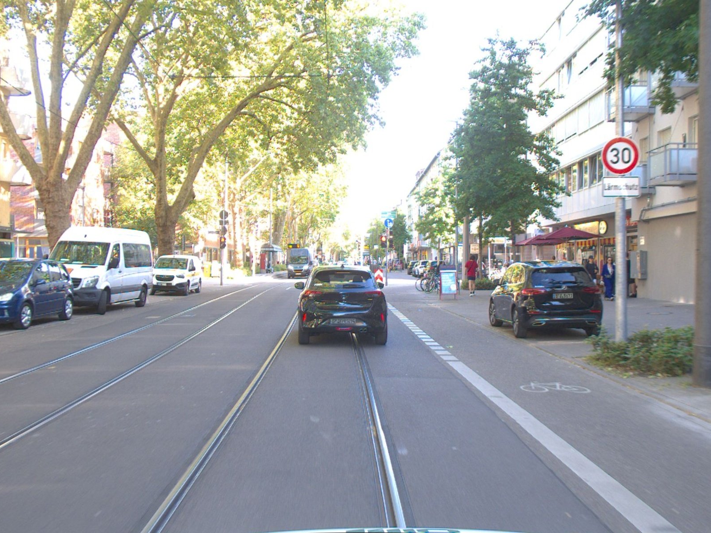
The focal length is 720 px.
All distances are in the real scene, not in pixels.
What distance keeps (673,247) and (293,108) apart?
22625mm

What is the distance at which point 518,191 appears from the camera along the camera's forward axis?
99.0 feet

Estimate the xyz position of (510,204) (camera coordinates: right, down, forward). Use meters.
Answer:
(6.35, -2.43, 29.22)

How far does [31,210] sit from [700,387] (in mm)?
65828

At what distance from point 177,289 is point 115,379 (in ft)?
78.2

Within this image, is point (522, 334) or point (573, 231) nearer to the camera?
point (522, 334)

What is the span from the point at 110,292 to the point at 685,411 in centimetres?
1848

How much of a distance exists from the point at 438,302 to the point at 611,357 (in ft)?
53.3

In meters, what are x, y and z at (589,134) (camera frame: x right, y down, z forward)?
(11.11, -5.98, 33.98)

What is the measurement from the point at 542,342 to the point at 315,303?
4759 mm

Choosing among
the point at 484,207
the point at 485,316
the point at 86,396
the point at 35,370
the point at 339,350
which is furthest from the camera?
the point at 484,207

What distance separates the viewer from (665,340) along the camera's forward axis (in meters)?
11.1

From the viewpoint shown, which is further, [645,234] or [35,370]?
[645,234]

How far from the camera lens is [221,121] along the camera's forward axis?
1905 inches

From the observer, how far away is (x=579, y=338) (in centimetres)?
1461

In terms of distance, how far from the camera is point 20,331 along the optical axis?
1670 centimetres

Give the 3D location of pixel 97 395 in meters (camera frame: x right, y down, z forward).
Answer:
(-2.97, 1.43, 8.34)

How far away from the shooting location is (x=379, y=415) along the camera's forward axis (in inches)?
290

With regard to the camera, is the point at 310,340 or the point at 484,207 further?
the point at 484,207

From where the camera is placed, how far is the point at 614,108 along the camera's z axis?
87.9ft

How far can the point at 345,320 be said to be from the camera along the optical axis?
12.8 m

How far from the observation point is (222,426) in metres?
6.80

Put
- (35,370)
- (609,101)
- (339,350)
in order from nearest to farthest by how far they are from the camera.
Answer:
(35,370) → (339,350) → (609,101)
